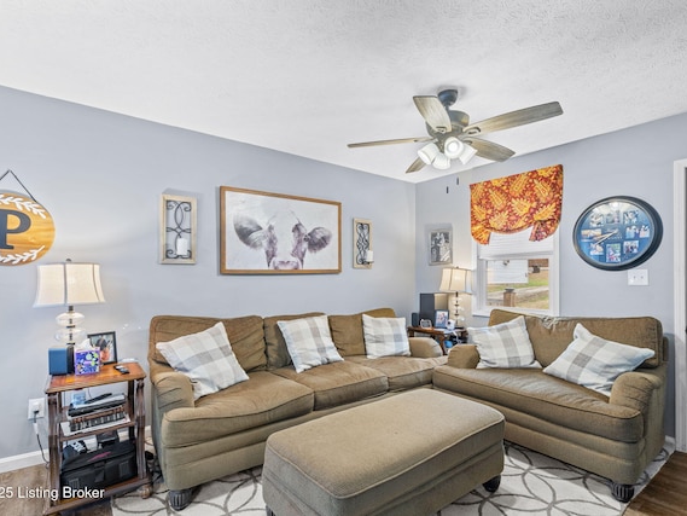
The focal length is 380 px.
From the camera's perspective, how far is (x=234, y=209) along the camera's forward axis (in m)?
3.45

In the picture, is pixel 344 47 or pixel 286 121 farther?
pixel 286 121

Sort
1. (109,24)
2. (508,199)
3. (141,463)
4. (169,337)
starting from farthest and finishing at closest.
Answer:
(508,199), (169,337), (141,463), (109,24)

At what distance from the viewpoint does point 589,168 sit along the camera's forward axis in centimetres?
330

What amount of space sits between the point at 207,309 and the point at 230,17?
7.43 ft

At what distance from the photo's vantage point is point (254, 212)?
140 inches

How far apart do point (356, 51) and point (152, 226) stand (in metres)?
2.08

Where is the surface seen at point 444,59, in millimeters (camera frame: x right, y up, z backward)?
(570, 1111, -2122)

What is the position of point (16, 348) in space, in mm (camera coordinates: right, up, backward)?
(-2171, -601, -2599)

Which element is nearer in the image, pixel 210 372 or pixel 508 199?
pixel 210 372

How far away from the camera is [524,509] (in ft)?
6.83

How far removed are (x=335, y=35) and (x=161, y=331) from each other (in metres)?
2.31

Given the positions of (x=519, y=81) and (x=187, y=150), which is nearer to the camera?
(x=519, y=81)

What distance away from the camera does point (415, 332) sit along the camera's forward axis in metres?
4.37

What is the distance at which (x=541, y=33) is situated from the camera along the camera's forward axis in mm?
1883

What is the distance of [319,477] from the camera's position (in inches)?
63.4

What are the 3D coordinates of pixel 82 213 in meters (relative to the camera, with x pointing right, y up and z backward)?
(-1.88, 0.32, -2.82)

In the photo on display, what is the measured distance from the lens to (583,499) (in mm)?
2146

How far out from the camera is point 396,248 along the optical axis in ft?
15.6

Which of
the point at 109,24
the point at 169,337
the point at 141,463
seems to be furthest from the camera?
the point at 169,337

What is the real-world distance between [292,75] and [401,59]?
0.67 meters

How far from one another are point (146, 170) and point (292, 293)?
166 centimetres

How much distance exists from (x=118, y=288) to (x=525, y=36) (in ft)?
10.2
